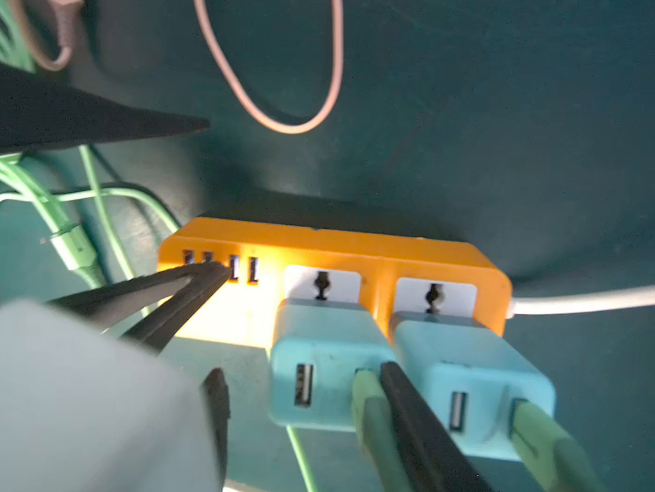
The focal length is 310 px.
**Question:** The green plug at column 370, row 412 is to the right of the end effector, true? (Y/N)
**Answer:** Y.

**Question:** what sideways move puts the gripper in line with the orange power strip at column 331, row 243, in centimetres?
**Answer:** Right 1.5 centimetres.

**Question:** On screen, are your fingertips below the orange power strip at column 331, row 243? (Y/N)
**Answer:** Y.

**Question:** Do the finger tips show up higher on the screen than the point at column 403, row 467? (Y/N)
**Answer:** Y.

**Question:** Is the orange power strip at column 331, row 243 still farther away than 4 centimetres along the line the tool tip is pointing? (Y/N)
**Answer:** Y.

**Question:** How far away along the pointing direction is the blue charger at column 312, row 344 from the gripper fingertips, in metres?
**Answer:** ~0.007 metres.

